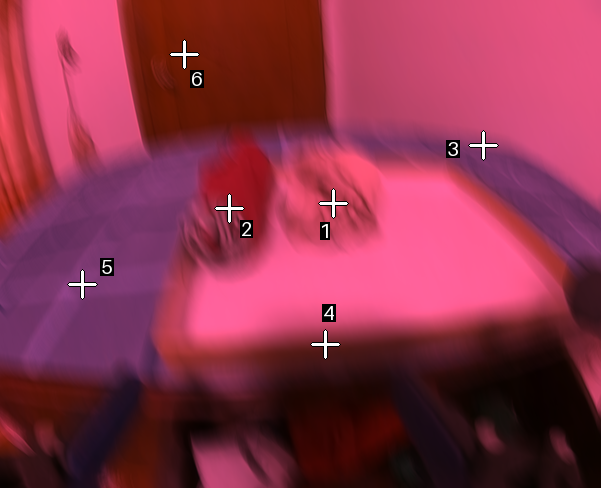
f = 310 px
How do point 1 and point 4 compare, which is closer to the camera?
point 4
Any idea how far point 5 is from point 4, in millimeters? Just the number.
215
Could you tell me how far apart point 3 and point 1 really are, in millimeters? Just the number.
629
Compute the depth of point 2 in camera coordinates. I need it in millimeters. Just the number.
194
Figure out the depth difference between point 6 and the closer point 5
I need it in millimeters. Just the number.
822
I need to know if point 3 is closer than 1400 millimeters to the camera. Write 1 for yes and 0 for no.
1
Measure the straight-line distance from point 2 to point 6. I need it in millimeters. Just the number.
1228
